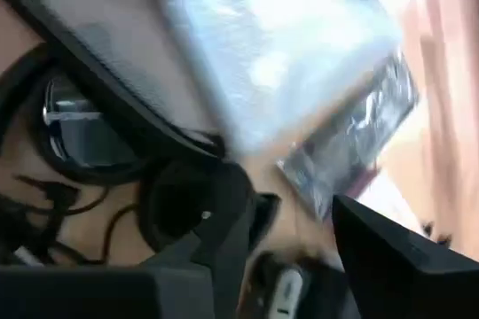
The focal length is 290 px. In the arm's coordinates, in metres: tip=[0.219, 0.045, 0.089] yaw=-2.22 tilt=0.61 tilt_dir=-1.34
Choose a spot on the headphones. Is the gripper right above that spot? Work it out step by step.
Headphones: pixel (89, 143)
Spot straight below the gripper: (228, 198)
Gap right in the picture ~ -0.086 m
Gap up in the picture ~ 0.034 m
Picture right, in the arm's axes = (cos(yaw), sin(yaw)) = (cos(-2.22), sin(-2.22)) = (-0.605, -0.797)
Picture up, in the arm's axes = (-sin(yaw), cos(yaw)) = (0.797, -0.605)
Move = gap right * picture right + gap up * picture up = -0.086 * (-0.605, -0.797) + 0.034 * (0.797, -0.605) = (0.079, 0.048) m
New position = tip + move = (0.219, 0.045) + (0.079, 0.048) = (0.298, 0.093) m
Distance to move = sqrt(0.079**2 + 0.048**2) = 0.092 m
Lined up (within 0.02 m)? 0.092 >= 0.02, so no
